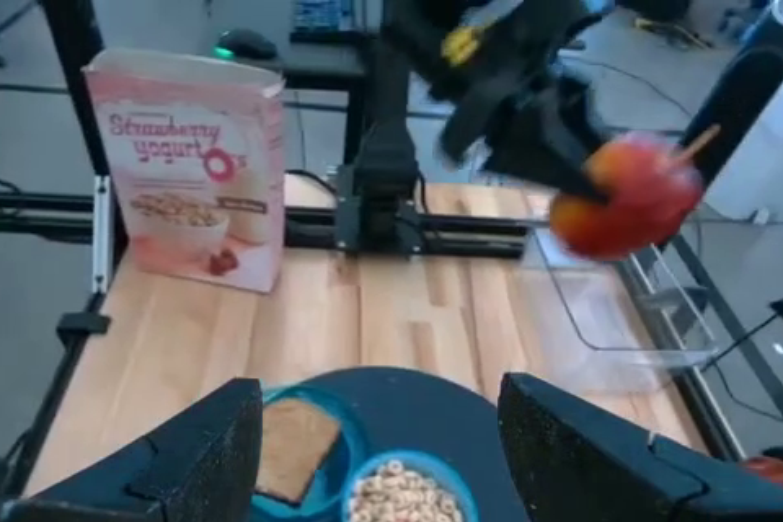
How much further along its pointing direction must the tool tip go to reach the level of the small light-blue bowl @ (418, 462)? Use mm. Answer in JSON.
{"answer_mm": 318}

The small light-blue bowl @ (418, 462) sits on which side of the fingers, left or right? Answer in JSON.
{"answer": "right"}

